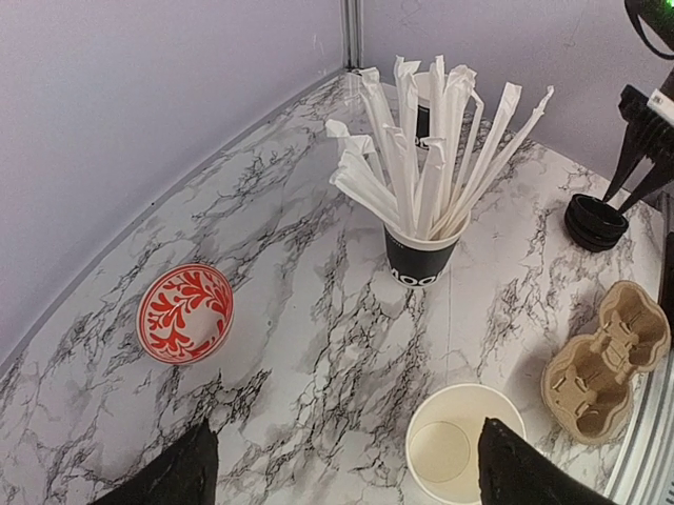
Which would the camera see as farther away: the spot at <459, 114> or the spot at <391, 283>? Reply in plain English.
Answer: Between the spot at <391, 283> and the spot at <459, 114>, the one that lies farther from the camera is the spot at <391, 283>.
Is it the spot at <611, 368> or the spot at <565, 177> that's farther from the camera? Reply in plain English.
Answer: Checking the spot at <611, 368> against the spot at <565, 177>, the farther from the camera turns out to be the spot at <565, 177>.
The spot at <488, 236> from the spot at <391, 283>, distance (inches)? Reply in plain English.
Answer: In the real scene, the spot at <488, 236> and the spot at <391, 283> are separated by 5.8 inches, point to point.
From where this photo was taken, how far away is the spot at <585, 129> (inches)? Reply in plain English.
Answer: From where the picture was taken, the spot at <585, 129> is about 20.7 inches away.
